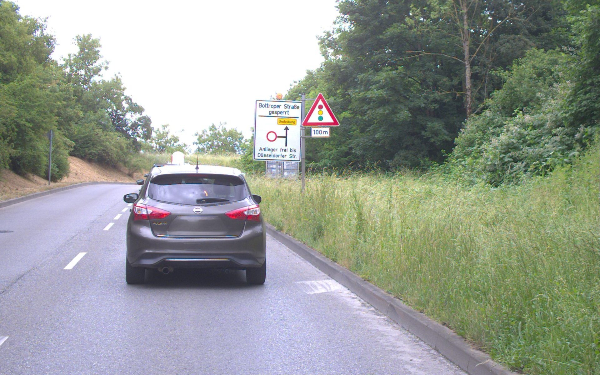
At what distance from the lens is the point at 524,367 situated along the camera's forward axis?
21.6ft

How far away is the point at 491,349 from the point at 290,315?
11.6ft

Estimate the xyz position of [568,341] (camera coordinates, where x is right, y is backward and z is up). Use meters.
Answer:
(1.72, -6.80, -0.99)

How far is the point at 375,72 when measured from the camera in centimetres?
4819

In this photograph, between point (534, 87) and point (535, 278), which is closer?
point (535, 278)

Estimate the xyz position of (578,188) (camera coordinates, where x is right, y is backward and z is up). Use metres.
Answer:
(4.06, -15.50, -0.07)

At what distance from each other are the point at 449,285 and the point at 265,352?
1.84 metres

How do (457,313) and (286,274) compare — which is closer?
(457,313)

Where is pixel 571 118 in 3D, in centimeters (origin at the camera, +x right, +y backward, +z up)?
(715, -2798, 169)

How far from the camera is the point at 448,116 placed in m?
51.7

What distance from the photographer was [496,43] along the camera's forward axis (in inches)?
1795

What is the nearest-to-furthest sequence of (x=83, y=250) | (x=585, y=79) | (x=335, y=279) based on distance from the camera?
(x=335, y=279) → (x=83, y=250) → (x=585, y=79)

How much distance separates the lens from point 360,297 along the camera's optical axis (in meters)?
12.6

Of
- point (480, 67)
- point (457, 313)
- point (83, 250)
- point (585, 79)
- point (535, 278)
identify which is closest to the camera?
point (535, 278)

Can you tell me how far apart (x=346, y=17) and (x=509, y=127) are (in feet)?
48.4

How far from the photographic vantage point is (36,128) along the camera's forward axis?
150ft

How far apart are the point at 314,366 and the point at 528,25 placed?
3740 cm

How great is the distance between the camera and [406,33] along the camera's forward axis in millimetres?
41955

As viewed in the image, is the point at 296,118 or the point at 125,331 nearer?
the point at 125,331

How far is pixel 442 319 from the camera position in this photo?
9633 millimetres

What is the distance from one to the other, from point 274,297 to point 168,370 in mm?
4461

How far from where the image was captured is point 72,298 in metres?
12.1

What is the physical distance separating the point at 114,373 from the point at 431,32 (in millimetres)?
33587
